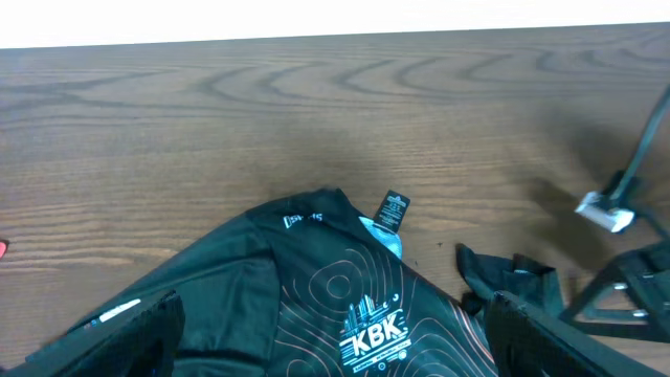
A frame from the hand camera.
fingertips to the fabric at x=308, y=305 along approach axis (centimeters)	20
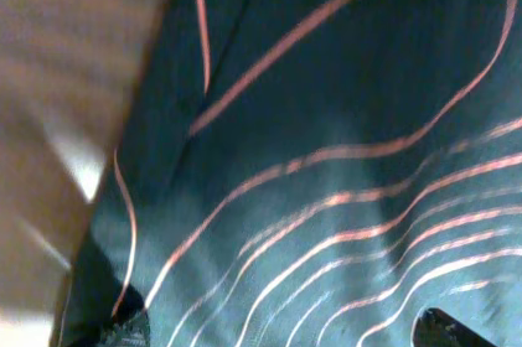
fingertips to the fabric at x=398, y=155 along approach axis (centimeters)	2
